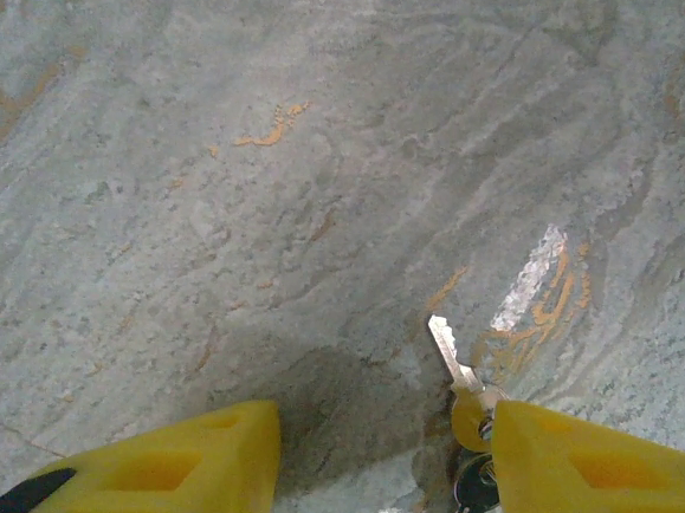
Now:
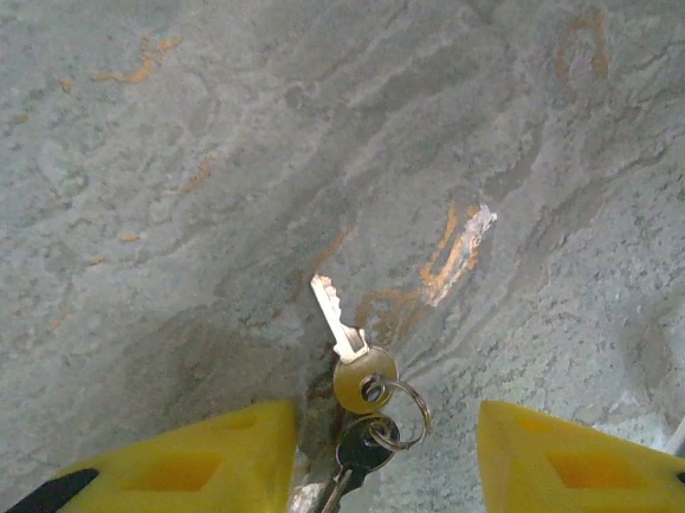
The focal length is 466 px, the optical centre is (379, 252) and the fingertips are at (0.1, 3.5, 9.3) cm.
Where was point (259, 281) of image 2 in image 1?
[380, 323]
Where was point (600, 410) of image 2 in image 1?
out of view
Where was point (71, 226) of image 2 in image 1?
[216, 275]
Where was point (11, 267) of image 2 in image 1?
[167, 313]
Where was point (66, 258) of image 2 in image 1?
[212, 303]
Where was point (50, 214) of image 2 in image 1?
[199, 265]
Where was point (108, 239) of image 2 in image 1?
[246, 286]
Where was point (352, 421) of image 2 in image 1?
[469, 459]
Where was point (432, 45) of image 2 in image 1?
[539, 91]
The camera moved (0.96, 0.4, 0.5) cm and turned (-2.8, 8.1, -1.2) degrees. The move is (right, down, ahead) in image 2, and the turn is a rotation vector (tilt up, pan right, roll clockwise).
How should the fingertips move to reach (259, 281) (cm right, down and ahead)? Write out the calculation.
In image 1: (380, 323)
Lens distortion: small
Without the rotation = (380, 323) rotated by (2.8, -8.1, 1.2) degrees = (313, 300)
Shift in x = 313 - 259 = 54 px
Pixels from centre = 313 - 379 = -66 px
Depth = (focal length × move right - pixels from centre × move ahead) / shift = (466 × 0.96 - (-66) × 0.5) / 54 = (447.36 - (-33)) / 54 = 480.36 / 54 = 8.9 cm
Right of the camera = (x - centre x) × depth / focal length = (259 - 379) × 8.9 / 466 = -2.3 cm
Down from the camera = (y - centre y) × depth / focal length = (281 - 252) × 8.9 / 466 = 0.6 cm
From the fingertips = (right, down, depth) - fingertips = (-2.3, 0.6, 8.9) - (0.1, 3.5, 9.3) = (-2.4, -2.9, -0.4) cm
Between the fingers? no
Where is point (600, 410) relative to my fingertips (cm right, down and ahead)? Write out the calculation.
In image 1: out of view, so can't triangulate
Depth by eye ≈ 11.3 cm
Right of the camera = (x - centre x) × depth / focal length = (600 - 379) × 11.3 / 466 = 5.4 cm
Down from the camera = (y - centre y) × depth / focal length = (410 - 252) × 11.3 / 466 = 3.8 cm
From the fingertips = (right, down, depth) - fingertips = (5.4, 3.8, 11.3) - (0.1, 3.5, 9.3) = (5.3, 0.3, 2.0) cm
Between the fingers? no
